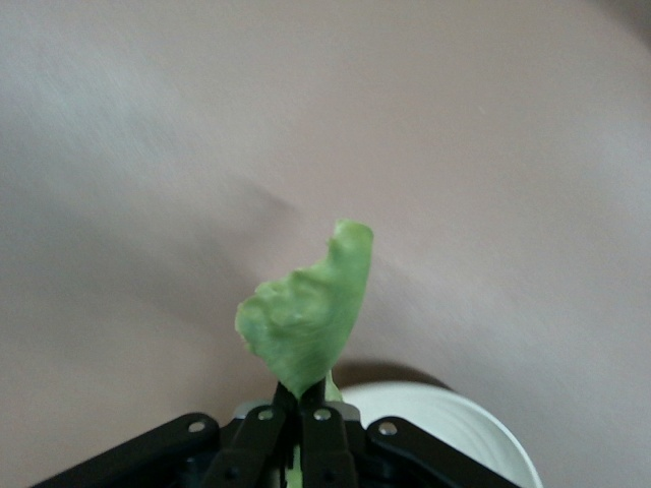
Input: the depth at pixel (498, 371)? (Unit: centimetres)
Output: About 24.8 centimetres
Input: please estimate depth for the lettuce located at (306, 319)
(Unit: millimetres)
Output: About 135 millimetres
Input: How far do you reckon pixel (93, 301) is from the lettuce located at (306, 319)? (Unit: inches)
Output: About 5.7 inches
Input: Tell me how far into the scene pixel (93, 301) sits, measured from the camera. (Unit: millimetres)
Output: About 215 millimetres
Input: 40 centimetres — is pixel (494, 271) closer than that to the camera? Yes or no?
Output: Yes
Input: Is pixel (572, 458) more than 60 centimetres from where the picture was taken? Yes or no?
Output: No
